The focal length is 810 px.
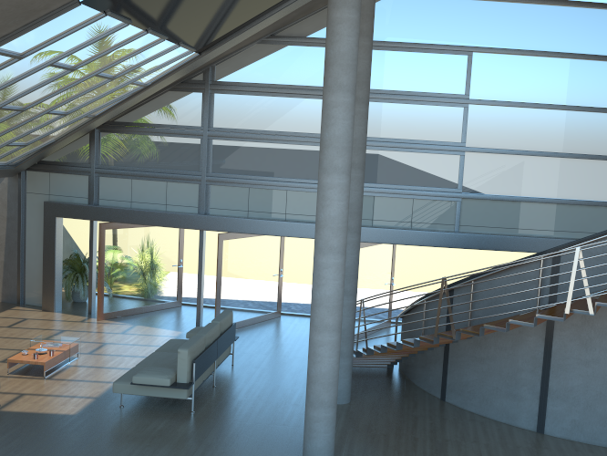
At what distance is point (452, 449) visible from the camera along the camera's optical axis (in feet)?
33.7

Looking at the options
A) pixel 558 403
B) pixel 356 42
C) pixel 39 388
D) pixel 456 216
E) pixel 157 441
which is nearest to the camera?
pixel 356 42

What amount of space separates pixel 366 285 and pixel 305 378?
3402 mm

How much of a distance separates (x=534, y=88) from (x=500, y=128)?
0.98 meters

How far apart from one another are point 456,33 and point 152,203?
22.3 ft

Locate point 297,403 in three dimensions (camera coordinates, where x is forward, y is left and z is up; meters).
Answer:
(11.83, 0.08, -2.57)

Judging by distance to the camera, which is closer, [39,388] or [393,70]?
[39,388]

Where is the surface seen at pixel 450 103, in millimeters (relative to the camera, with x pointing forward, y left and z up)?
(15186, -2783, 2350)

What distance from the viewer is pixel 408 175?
15414mm

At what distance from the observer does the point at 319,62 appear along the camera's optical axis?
15.4 metres

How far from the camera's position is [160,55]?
1321 centimetres

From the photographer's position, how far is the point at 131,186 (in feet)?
54.2

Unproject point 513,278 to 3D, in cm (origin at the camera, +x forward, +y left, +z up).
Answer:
(1114, -294, -71)

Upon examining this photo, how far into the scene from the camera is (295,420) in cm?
1108

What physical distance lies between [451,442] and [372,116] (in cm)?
698

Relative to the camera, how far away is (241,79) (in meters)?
15.7

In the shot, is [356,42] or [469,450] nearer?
[356,42]

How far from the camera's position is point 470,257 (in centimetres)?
2922

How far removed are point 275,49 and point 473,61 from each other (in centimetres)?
375

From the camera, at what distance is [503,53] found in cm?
1501

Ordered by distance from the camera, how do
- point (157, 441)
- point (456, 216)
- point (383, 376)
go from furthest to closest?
1. point (456, 216)
2. point (383, 376)
3. point (157, 441)

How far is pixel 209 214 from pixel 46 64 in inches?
215

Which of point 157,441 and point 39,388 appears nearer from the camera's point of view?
point 157,441
